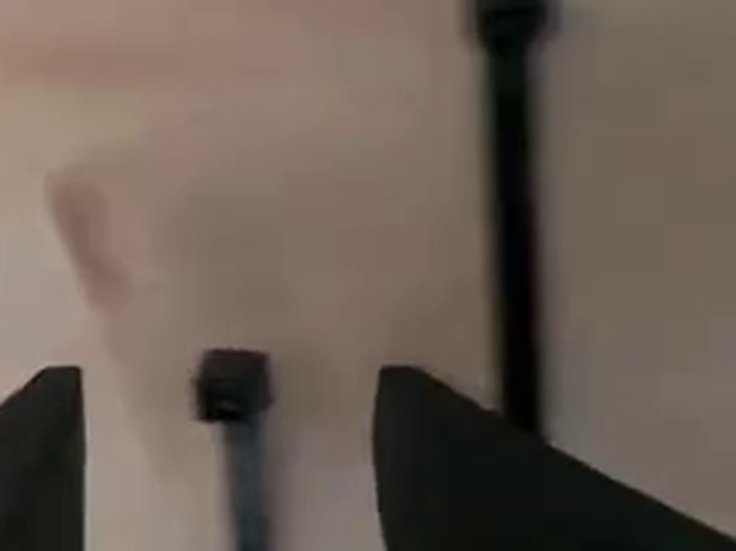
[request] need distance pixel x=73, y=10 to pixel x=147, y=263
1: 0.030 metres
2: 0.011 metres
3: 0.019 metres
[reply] 1: 0.030 metres
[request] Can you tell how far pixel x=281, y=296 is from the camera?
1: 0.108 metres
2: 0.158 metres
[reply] 1: 0.108 metres
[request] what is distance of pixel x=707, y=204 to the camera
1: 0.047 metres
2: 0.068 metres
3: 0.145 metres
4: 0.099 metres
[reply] 4: 0.099 metres
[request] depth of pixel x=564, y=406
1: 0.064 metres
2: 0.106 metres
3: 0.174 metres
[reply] 2: 0.106 metres
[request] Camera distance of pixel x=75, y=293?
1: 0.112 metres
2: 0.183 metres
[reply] 1: 0.112 metres
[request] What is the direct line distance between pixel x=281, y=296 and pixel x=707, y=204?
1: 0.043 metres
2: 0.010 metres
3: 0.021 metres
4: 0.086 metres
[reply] 1: 0.043 metres
